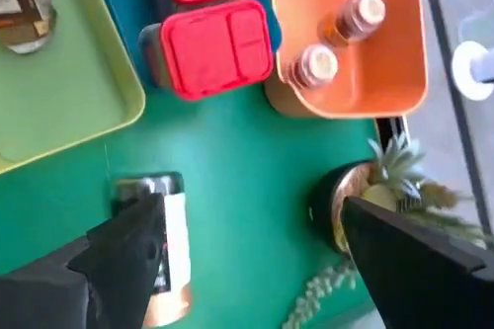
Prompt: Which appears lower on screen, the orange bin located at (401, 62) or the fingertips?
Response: the fingertips

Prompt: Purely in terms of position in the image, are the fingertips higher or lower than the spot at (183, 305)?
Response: higher

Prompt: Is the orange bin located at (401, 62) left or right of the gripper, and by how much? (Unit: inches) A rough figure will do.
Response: right: 7

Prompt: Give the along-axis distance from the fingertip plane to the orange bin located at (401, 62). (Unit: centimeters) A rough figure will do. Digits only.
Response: 24

